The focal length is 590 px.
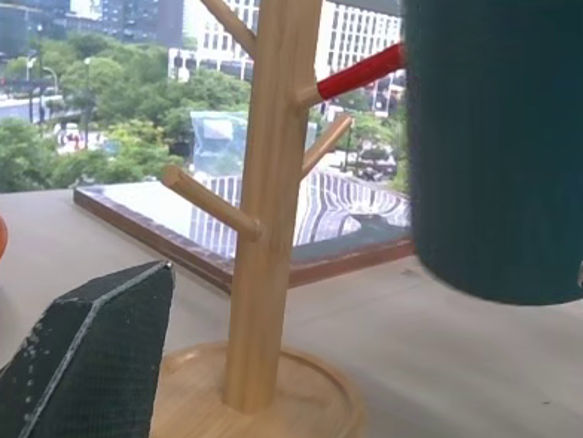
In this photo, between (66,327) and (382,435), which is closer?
(66,327)

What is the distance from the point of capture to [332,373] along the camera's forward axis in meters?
0.31

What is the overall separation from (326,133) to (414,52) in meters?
0.07

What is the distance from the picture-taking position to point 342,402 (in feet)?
0.97

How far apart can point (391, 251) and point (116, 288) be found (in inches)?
19.73

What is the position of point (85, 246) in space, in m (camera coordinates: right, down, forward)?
(-0.174, 0.024, 0.509)

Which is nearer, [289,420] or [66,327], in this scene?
[66,327]

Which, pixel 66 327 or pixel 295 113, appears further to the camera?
pixel 295 113

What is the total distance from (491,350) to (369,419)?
133 mm

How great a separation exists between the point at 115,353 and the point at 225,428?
0.21 m

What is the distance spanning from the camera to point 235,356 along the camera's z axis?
286 millimetres

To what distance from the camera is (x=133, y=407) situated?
0.08 m

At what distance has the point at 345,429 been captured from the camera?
27.6 centimetres

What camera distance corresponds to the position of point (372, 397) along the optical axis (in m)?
0.32

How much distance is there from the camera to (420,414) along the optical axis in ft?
1.02

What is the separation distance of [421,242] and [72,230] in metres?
0.40

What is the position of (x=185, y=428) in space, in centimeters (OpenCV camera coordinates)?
(-4.8, 9.6, 26.8)

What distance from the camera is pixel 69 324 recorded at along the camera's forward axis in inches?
2.77

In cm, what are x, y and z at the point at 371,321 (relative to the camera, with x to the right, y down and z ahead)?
(5.8, 7.5, 42.6)

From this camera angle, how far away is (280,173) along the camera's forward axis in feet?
0.83

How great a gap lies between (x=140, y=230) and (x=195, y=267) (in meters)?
0.09
